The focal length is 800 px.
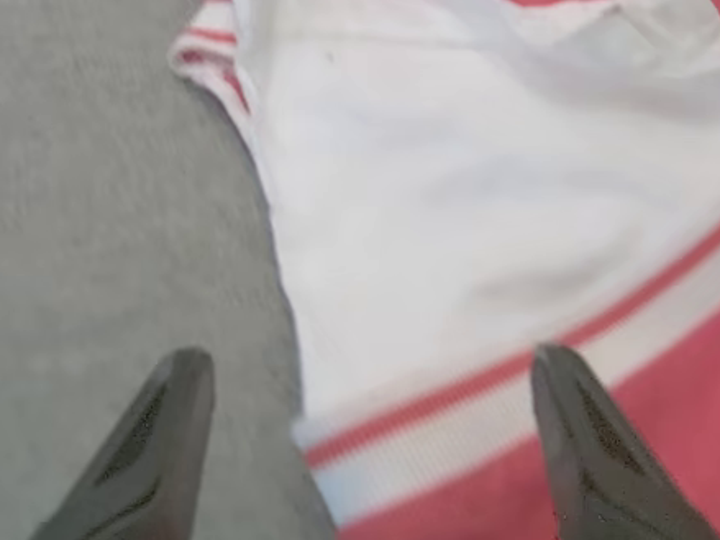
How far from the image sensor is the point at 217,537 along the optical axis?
12.6 cm

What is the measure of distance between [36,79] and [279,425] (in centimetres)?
10.5

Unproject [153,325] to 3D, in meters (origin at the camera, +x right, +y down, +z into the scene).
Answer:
(-0.038, 0.010, 0.148)

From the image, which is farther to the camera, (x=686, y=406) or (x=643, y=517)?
(x=686, y=406)

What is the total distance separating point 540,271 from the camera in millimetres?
152

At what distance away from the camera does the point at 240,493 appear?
131 millimetres

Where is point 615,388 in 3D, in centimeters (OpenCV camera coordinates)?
(4.5, 2.1, 13.9)

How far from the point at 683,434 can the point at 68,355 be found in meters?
0.11

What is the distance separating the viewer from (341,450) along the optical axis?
0.397ft

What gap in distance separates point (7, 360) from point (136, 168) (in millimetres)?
51

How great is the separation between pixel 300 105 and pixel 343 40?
2.5cm

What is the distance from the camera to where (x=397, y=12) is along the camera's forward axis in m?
0.20

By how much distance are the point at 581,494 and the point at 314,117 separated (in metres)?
0.12

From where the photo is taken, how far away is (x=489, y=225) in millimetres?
161

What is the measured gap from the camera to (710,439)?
5.30 inches

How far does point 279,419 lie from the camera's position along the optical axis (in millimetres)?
140

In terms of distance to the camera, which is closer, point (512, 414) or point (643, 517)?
point (643, 517)

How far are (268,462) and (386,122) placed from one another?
8.2cm

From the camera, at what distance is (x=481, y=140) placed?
176mm

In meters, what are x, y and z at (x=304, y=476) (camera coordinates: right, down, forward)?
(-0.009, 0.035, 0.134)
